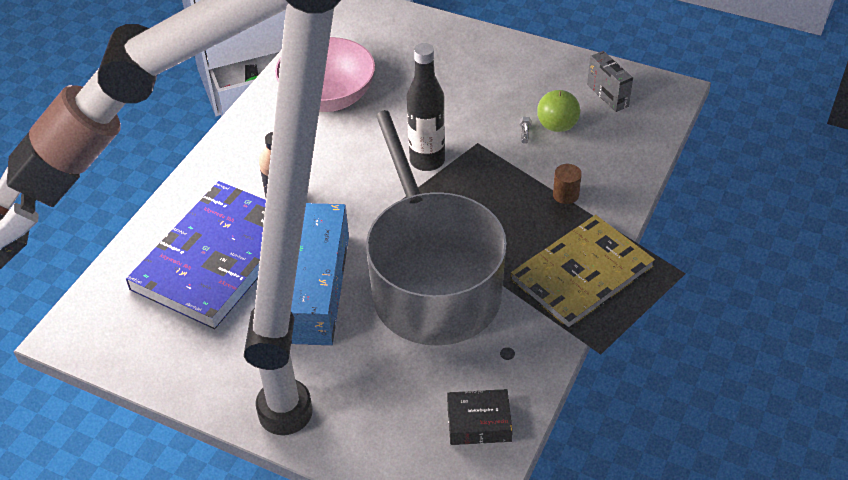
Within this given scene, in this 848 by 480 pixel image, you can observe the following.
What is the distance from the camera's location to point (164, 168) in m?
2.849

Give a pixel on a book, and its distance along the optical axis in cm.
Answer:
[206,257], 167.6 cm

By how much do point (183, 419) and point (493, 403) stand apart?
1.401 ft

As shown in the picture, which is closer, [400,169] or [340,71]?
[400,169]

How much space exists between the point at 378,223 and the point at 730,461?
3.429 ft

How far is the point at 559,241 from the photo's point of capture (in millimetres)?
1695

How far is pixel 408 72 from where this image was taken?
2002 millimetres

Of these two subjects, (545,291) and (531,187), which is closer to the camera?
(545,291)

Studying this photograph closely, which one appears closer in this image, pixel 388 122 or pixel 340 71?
pixel 388 122

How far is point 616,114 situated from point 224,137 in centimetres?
68.0

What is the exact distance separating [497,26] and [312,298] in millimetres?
778

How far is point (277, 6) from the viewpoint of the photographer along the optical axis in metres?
1.000

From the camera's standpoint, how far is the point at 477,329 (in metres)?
1.591

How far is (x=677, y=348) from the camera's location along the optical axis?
2427mm

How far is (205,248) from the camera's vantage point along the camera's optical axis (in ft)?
5.540

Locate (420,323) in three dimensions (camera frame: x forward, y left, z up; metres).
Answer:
(1.553, 0.005, -0.118)

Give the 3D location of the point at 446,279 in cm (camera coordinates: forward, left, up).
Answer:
(166.6, -3.4, -6.0)

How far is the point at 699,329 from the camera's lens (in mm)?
2460
